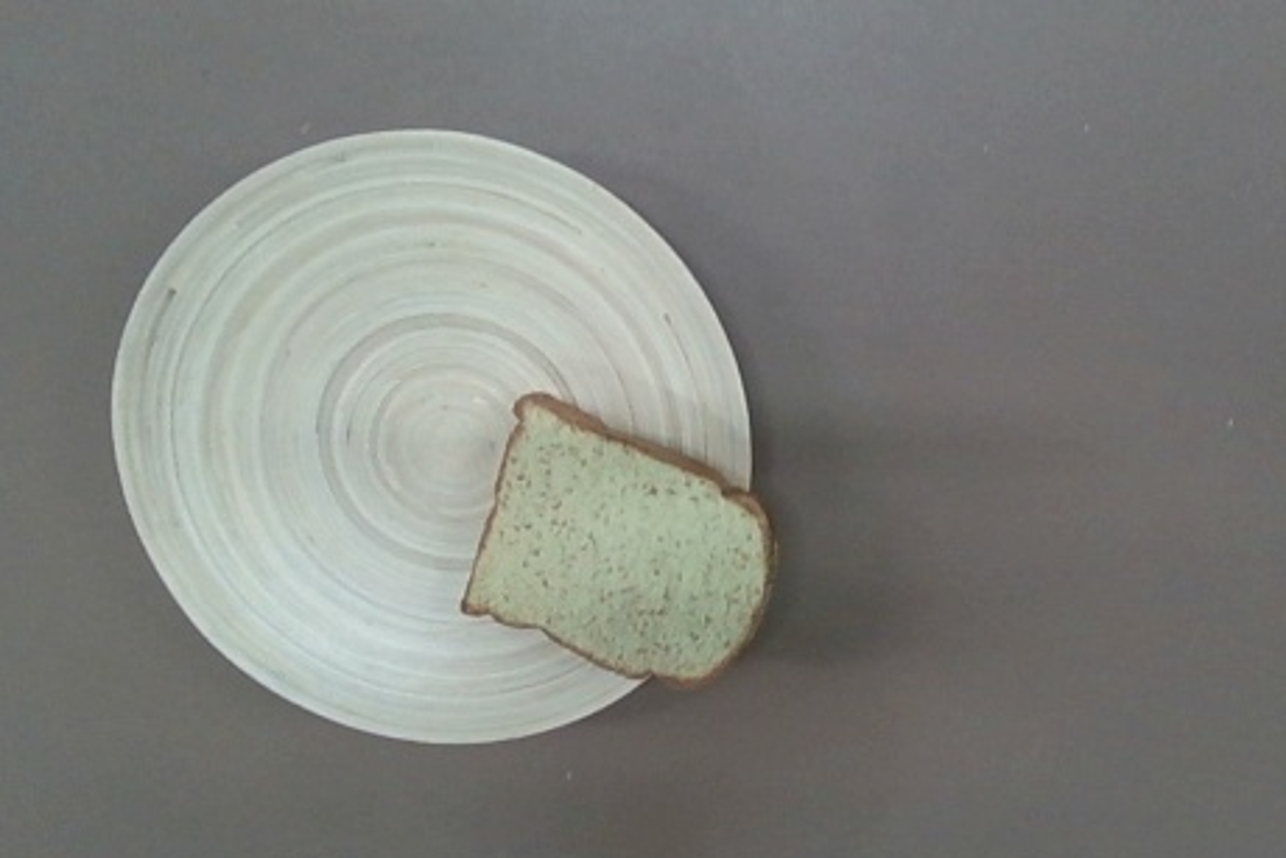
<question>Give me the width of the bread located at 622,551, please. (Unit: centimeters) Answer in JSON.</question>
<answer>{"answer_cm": 14.0}</answer>
